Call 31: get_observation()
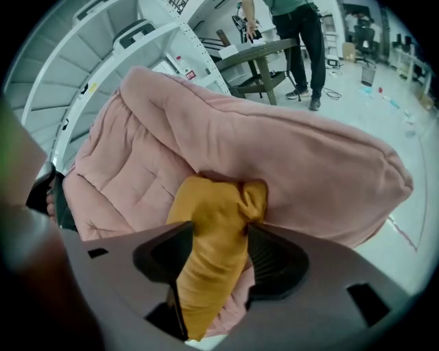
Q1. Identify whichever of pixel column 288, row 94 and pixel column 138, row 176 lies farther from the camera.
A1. pixel column 288, row 94

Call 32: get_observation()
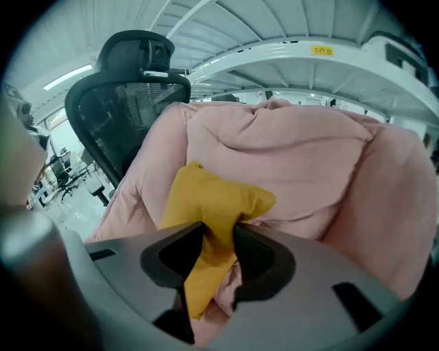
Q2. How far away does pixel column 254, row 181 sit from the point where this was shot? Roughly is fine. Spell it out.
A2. sixteen centimetres

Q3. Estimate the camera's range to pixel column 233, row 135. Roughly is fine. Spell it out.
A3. seventeen centimetres

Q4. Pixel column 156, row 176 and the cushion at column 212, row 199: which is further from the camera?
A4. pixel column 156, row 176

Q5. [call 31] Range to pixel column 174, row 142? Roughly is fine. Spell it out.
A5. twenty-eight centimetres

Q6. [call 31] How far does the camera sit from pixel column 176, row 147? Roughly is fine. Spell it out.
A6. twenty-nine centimetres

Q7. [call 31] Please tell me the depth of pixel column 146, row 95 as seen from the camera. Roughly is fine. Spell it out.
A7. twenty-one centimetres

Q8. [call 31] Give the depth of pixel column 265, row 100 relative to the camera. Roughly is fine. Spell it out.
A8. one hundred eleven centimetres

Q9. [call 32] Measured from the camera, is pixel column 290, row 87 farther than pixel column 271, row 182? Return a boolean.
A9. true

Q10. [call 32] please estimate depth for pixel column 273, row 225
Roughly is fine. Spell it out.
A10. fifteen centimetres

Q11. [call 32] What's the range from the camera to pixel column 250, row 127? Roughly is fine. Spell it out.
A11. fifteen centimetres

